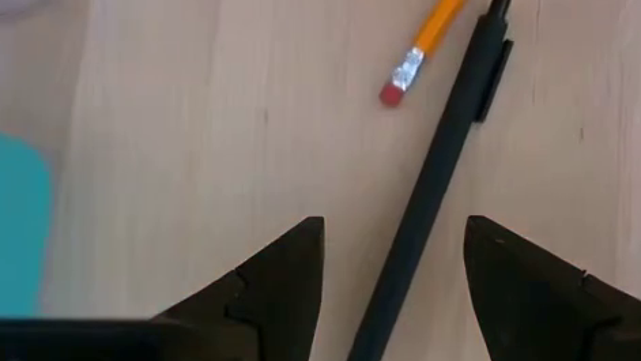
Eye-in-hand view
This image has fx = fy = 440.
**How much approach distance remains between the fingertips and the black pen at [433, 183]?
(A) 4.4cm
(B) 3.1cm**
(B)

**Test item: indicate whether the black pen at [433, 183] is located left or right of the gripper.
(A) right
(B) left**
(A)

